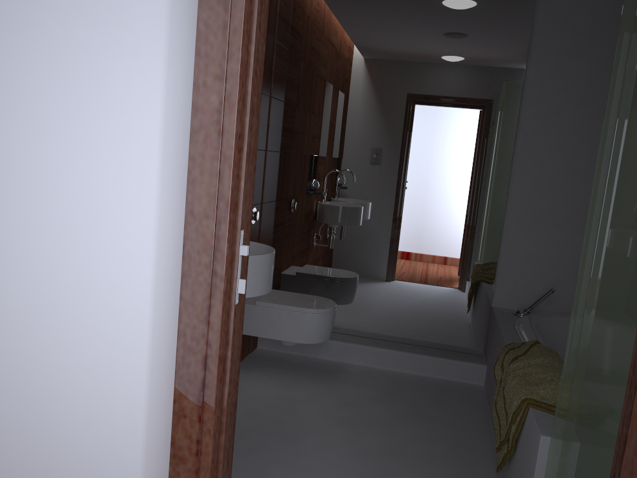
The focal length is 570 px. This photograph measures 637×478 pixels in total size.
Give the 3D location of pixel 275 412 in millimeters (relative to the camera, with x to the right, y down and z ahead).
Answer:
(-212, 858, 2807)

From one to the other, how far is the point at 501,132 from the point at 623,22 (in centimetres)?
179

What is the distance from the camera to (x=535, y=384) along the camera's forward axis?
2.19 metres

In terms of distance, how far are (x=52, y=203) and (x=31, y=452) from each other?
1.73 feet

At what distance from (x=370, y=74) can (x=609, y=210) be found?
217 cm

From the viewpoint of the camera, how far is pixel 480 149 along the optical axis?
3.43m

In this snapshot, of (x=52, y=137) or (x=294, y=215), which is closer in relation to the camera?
(x=52, y=137)

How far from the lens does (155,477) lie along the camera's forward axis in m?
1.13

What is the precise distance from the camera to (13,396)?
3.86 ft

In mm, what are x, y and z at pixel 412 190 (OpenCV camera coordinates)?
(583, -303, 3544)

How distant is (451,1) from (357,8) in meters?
0.56

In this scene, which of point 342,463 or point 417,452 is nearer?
point 342,463

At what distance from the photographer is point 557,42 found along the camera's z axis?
3.29 m

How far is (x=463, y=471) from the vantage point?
2429mm

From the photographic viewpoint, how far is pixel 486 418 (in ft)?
9.80

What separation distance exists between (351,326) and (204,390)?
275 centimetres

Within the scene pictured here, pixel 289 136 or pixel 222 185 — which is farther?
pixel 289 136

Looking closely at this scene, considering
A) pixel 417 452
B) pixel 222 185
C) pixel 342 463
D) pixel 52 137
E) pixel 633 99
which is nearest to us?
pixel 222 185

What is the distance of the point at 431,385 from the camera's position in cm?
336

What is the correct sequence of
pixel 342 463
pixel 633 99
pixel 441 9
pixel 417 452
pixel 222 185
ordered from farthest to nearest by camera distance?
pixel 441 9 > pixel 417 452 > pixel 342 463 > pixel 633 99 > pixel 222 185

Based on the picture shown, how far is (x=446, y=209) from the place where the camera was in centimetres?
352

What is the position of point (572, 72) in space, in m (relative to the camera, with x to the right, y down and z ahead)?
(1.47, -0.96, 3.29)

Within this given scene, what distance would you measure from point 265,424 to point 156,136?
6.41 feet
